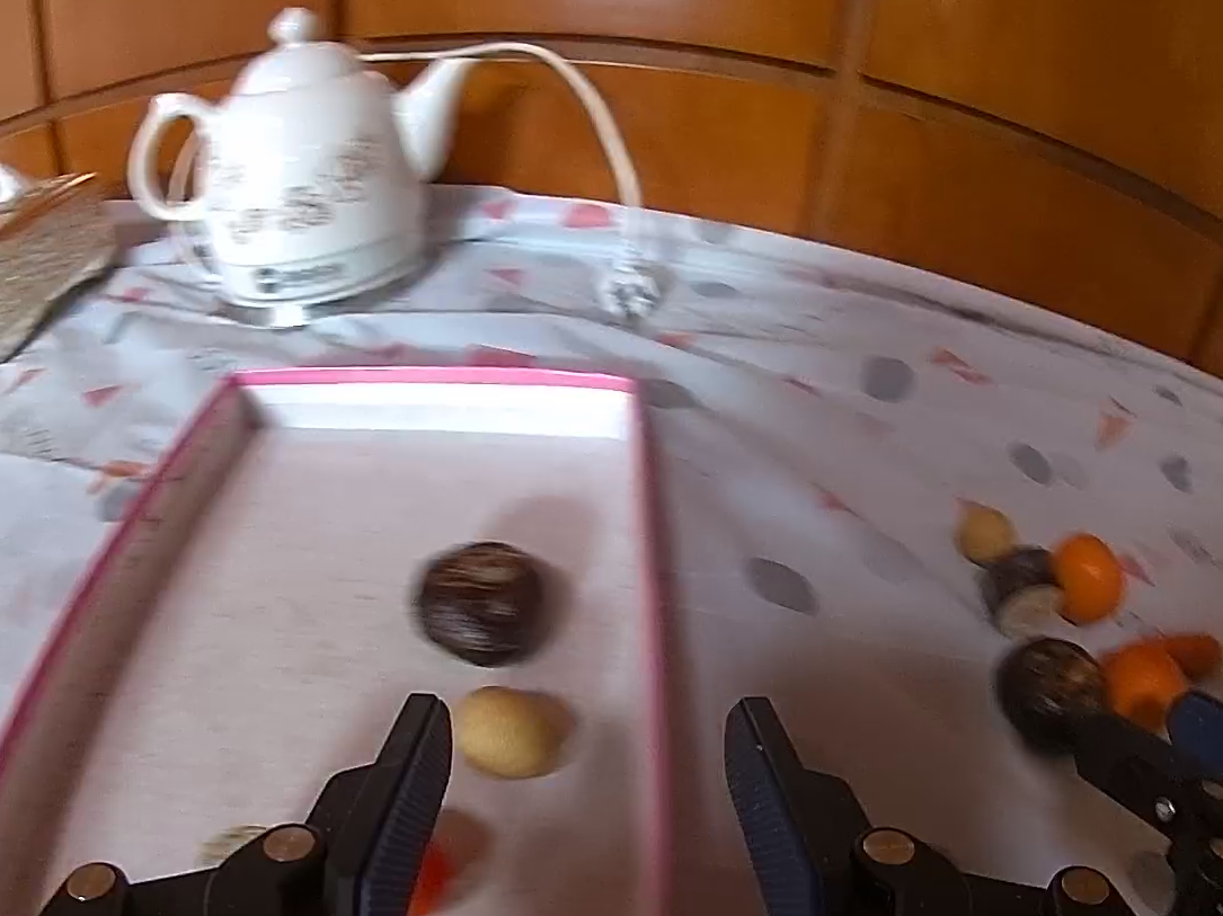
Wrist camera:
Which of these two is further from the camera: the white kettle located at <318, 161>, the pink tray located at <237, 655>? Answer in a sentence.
Checking the white kettle located at <318, 161> against the pink tray located at <237, 655>, the farther from the camera turns out to be the white kettle.
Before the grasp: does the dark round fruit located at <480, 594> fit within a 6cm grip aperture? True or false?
true
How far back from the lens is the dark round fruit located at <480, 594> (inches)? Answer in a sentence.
The camera sees the dark round fruit located at <480, 594> at a depth of 8.0in.
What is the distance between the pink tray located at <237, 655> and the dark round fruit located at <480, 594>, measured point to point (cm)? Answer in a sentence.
A string stretched from the pink tray located at <237, 655> to the dark round fruit located at <480, 594> would measure 8.7cm.
